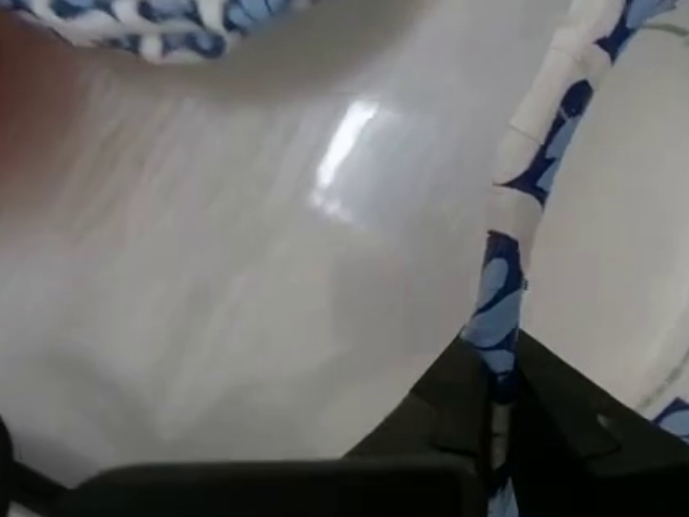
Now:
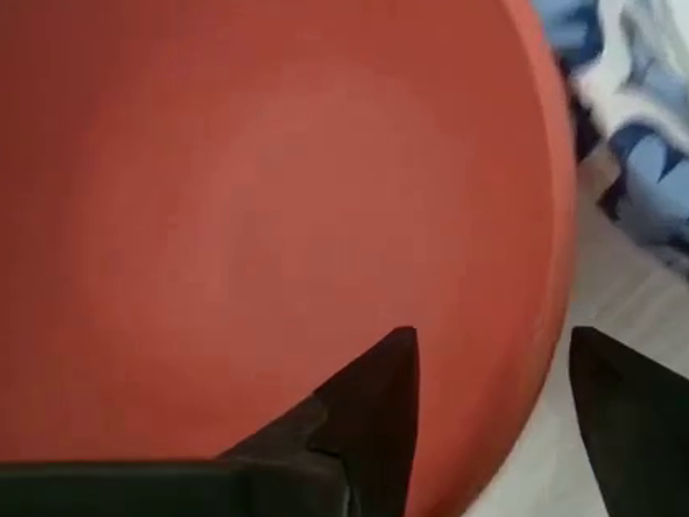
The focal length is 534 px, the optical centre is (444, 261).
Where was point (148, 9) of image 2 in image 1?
out of view
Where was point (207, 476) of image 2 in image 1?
on the gripper
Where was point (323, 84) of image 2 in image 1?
out of view
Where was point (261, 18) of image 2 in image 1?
out of view
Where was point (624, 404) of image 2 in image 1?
on the gripper
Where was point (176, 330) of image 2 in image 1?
out of view
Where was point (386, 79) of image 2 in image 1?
out of view
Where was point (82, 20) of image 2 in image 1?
out of view
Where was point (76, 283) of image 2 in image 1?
out of view
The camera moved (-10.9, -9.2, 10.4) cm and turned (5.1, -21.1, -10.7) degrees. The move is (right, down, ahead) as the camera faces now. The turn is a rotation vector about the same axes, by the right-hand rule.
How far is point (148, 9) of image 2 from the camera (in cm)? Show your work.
Same point in image 1: out of view, so can't triangulate
Depth: about 14.9 cm
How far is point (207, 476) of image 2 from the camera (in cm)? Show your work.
Same point in image 1: it moves with the camera, so can't triangulate
Depth: about 3.5 cm
